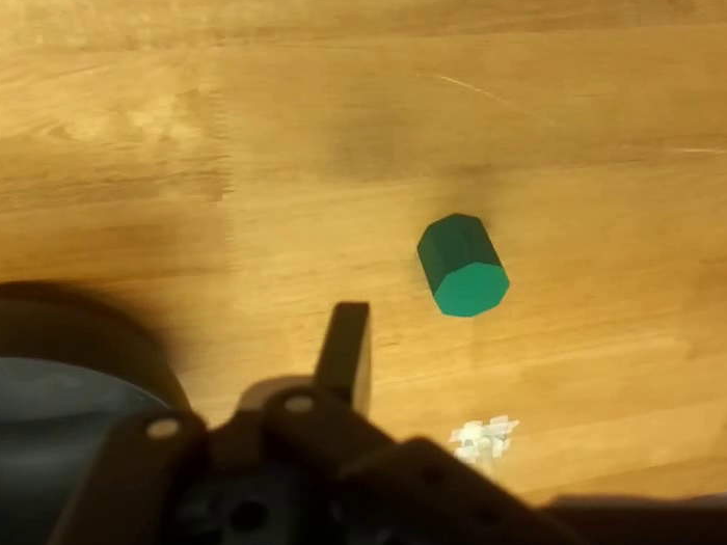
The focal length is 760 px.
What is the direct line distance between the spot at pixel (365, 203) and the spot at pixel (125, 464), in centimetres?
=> Around 28.0 cm
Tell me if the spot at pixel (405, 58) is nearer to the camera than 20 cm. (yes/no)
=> No
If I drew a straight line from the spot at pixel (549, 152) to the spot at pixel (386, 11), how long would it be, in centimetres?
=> Around 11.6 cm
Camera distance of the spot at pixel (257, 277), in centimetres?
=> Around 39.5 cm
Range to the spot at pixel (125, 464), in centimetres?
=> Around 10.3 cm
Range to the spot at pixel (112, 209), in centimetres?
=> Around 35.0 cm
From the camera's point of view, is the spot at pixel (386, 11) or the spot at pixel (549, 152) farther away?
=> The spot at pixel (549, 152)
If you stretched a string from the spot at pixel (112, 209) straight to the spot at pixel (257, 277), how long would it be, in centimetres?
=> Around 7.9 cm
